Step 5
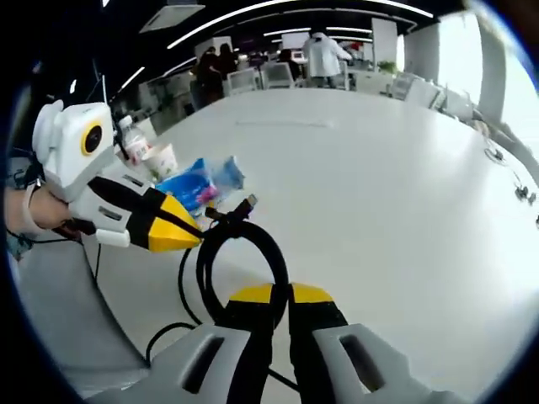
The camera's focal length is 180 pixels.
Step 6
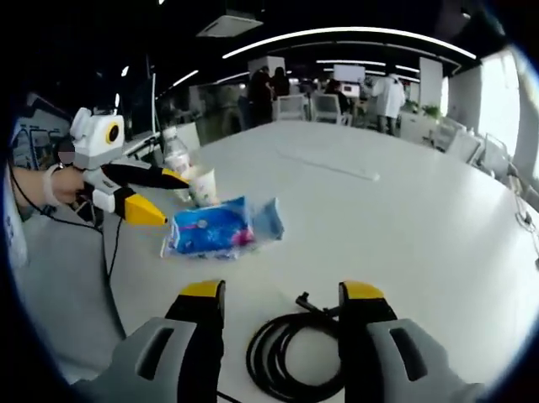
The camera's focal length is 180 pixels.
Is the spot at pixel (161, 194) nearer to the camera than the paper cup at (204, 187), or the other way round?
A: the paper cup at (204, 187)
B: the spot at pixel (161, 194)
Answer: A: the paper cup at (204, 187)
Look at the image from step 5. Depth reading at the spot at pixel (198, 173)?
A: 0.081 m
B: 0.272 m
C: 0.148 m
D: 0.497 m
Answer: B: 0.272 m
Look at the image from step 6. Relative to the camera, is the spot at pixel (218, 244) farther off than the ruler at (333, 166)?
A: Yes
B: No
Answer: B: No
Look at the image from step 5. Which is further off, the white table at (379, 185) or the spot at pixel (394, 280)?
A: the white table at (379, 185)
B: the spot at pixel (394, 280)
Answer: A: the white table at (379, 185)
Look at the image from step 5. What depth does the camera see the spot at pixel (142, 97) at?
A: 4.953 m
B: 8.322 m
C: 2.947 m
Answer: C: 2.947 m
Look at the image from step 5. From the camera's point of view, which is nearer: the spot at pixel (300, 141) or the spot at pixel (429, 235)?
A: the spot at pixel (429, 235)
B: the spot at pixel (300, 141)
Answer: A: the spot at pixel (429, 235)
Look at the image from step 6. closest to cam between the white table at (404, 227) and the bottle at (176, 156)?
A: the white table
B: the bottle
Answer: A: the white table
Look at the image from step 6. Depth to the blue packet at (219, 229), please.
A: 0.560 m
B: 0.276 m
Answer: B: 0.276 m
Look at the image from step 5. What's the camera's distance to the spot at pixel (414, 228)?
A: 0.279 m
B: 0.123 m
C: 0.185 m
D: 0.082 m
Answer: C: 0.185 m
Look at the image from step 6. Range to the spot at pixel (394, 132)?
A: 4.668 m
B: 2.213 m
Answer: B: 2.213 m
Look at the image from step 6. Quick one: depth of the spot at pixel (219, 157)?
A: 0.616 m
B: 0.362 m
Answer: A: 0.616 m
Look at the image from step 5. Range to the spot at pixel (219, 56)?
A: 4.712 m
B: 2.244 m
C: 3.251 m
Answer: B: 2.244 m
